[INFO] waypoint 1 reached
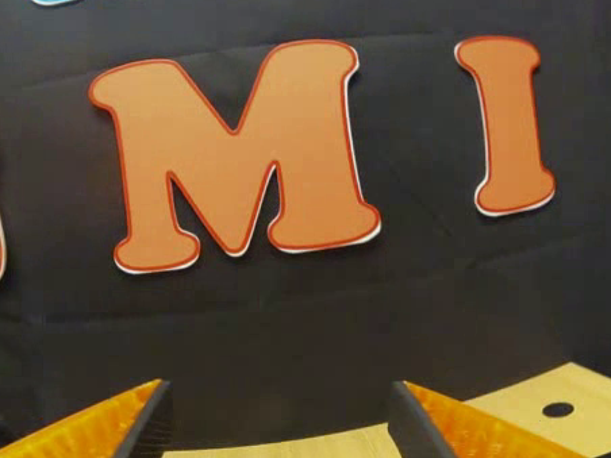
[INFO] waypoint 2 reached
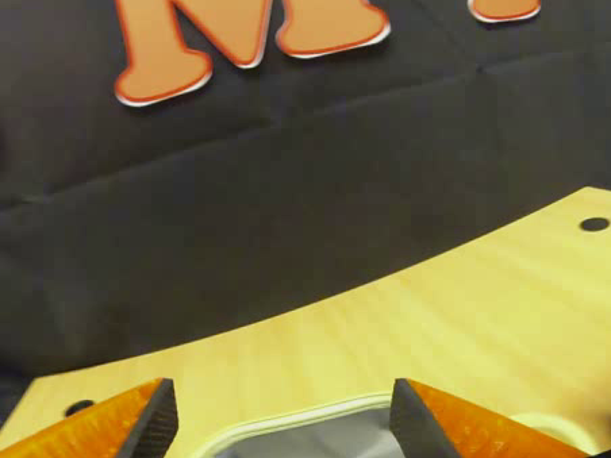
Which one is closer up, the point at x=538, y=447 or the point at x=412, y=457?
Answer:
point at x=538, y=447
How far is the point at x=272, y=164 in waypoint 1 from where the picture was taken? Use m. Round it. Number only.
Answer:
0.58
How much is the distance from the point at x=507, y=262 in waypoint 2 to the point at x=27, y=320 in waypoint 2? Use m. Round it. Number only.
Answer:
0.80
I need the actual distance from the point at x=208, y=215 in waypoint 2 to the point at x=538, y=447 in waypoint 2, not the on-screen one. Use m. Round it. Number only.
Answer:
0.56
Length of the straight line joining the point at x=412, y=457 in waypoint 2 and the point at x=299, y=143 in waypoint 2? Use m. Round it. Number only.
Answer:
0.53
